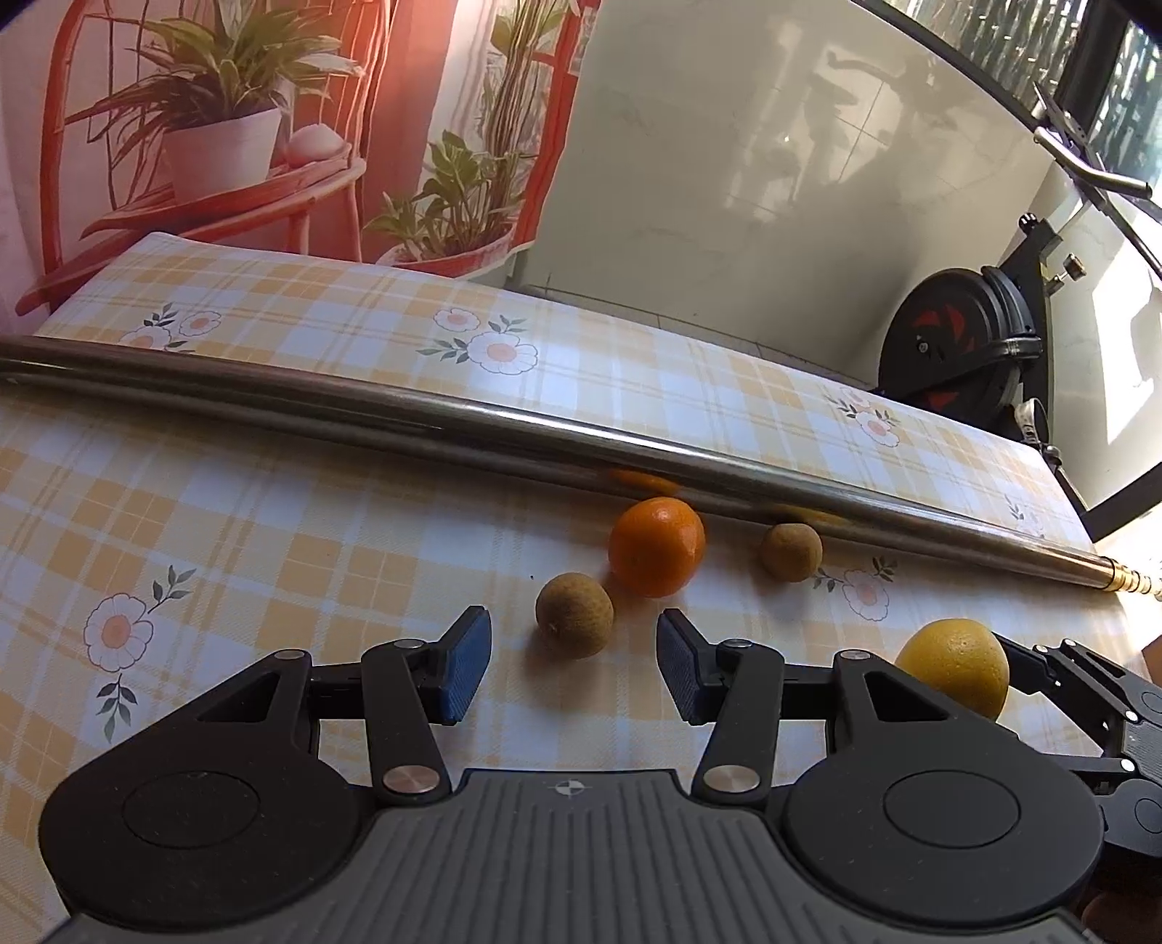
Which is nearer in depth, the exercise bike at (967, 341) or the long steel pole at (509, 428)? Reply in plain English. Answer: That's the long steel pole.
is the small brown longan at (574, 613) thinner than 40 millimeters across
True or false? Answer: True.
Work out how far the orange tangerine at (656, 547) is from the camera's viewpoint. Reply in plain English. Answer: The depth is 187 millimeters.
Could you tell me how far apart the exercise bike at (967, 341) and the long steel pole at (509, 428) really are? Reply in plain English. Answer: 1168 millimeters
